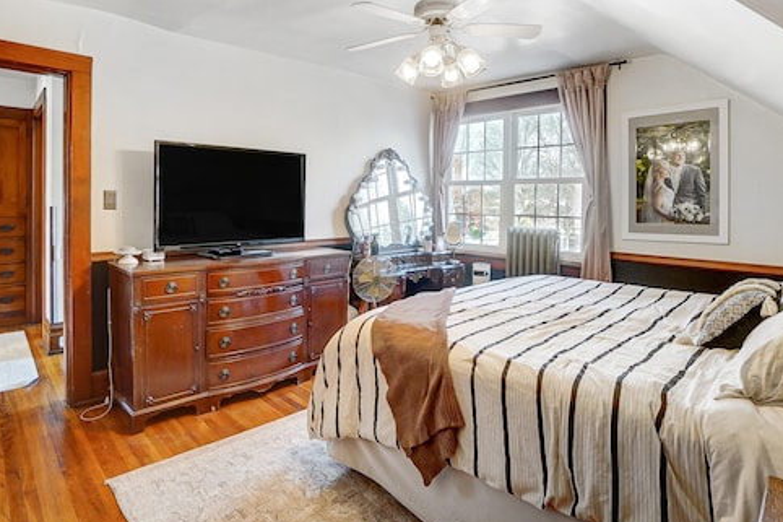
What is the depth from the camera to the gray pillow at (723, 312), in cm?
174.1
